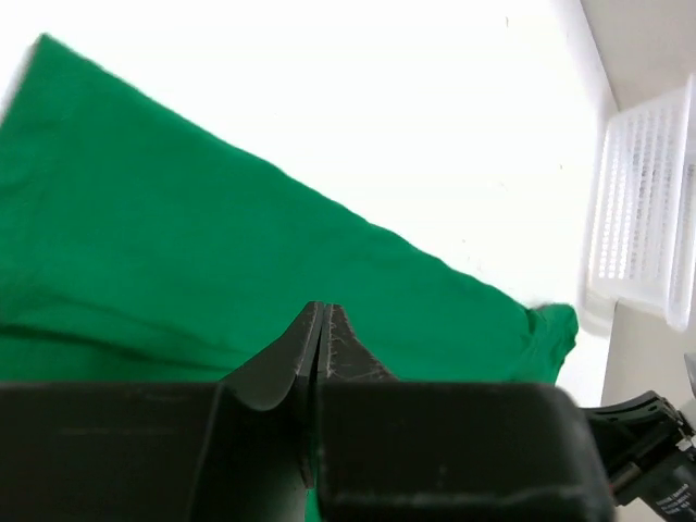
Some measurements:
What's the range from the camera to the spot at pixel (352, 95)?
10.4 in or so.
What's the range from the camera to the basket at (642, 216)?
23.3 in or so.
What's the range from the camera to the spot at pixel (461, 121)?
14.0 in or so.
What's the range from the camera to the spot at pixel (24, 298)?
6.0 in or so.
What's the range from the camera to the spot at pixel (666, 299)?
21.4 in or so.
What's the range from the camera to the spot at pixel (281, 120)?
9.0 in or so.
